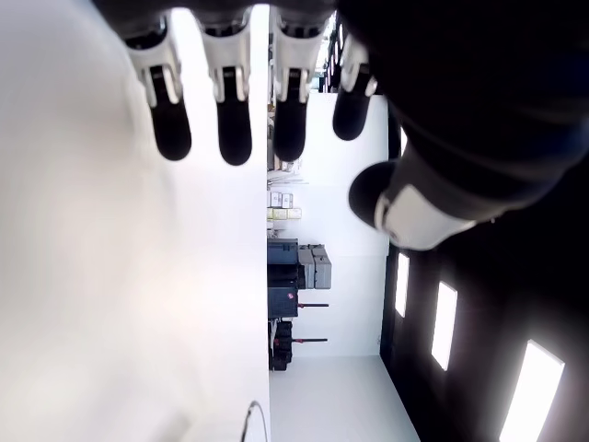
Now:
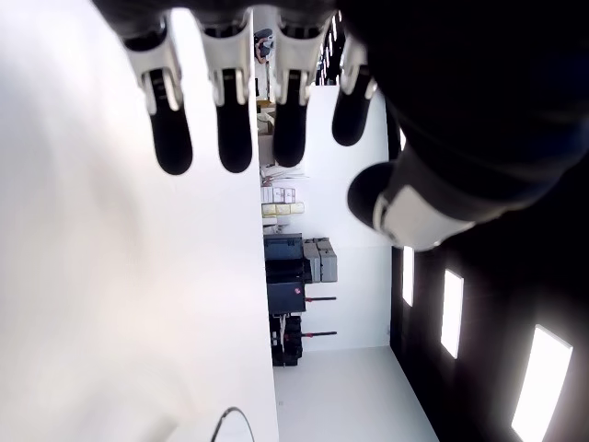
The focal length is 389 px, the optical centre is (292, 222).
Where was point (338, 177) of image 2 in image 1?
[336, 182]
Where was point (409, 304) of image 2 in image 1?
[402, 315]
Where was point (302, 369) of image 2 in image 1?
[291, 374]
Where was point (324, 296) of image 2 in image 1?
[316, 303]
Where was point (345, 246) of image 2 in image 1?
[340, 254]
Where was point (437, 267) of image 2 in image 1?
[431, 279]
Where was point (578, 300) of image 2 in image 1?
[572, 317]
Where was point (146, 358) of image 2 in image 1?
[166, 347]
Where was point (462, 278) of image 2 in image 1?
[456, 291]
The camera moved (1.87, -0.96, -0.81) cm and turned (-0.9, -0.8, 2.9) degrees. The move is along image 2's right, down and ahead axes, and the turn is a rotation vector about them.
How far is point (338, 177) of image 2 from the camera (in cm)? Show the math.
Same point in image 1: (336, 182)
Lens distortion: small
With the camera's turn undone = (336, 182) rotated by (0.9, 0.8, -2.9) degrees = (339, 173)
Parallax in y = 173 − 177 = -4 px, too small to triangulate
Depth ≈ 427.1 cm
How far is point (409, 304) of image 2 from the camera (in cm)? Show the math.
Same point in image 1: (402, 315)
Lens distortion: too large to triangulate
Depth ≈ 387.2 cm
